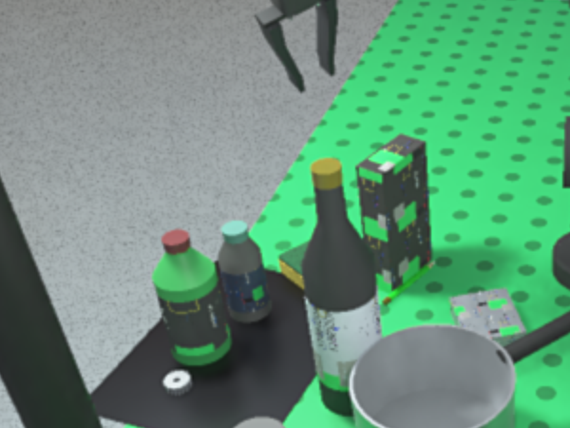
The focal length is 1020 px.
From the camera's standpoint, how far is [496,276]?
4.263 ft

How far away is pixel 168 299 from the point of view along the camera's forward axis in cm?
118.6

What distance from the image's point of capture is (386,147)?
1247 millimetres

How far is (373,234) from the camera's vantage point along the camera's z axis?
126.2 centimetres

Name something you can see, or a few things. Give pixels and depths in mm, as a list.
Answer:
- bottle (244, 274): 1249 mm
- box (489, 314): 1199 mm

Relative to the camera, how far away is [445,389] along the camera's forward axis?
3.726 ft

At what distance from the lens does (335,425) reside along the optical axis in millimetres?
1121

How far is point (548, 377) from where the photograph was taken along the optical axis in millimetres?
1132
